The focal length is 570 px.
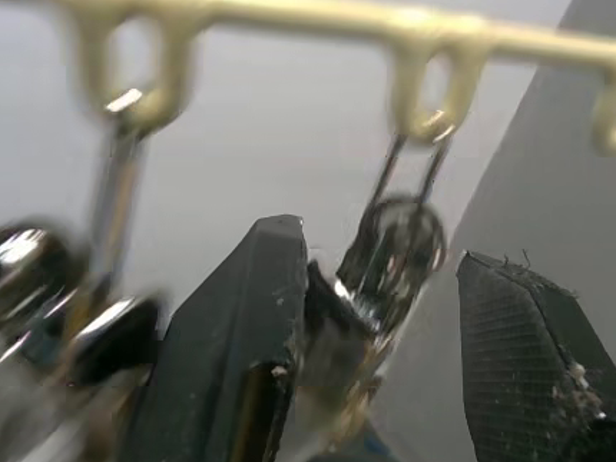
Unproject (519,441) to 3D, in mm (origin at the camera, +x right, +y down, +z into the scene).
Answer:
(27, 27, 72)

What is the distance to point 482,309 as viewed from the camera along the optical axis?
0.092 m

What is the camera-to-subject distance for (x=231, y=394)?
0.063 m

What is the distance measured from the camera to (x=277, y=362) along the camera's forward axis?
0.066 meters

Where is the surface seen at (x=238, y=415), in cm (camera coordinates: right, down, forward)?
(-0.8, 2.0, 6.4)

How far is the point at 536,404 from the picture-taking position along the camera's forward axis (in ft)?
0.232

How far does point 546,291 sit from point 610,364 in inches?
0.62

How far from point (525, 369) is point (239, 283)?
0.040 metres

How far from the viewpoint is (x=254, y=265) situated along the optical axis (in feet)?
0.266

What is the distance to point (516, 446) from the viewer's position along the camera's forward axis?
0.238 ft

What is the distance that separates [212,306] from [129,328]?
1.1cm

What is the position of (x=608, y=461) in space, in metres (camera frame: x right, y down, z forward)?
(0.034, 0.026, 0.062)

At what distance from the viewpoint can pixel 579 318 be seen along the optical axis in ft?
0.250

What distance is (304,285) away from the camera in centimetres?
7.9

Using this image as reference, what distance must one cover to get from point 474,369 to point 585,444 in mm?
27

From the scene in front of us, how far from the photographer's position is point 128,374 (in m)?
0.073
